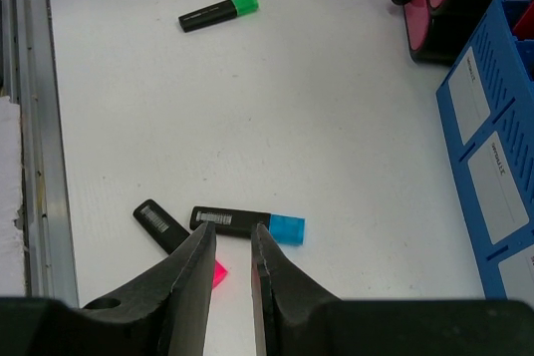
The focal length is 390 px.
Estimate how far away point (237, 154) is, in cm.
41.1
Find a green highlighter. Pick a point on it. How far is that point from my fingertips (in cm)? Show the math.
Where the fingertips would meet: pixel (232, 233), depth ≈ 14.9 cm
Green highlighter: pixel (219, 10), depth ≈ 49.9 cm
Ahead = object depth − fingertip depth = 49.9 − 14.9 = 35.0 cm
Right of the fingertips ≈ -3.2 cm
Down from the fingertips ≈ -24.7 cm
Straight-line distance = √(ahead² + right² + down²) = √(35.0² + (-3.2)² + (-24.7)²) = 43.0 cm
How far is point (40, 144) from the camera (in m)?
0.425
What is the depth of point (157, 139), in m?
0.418
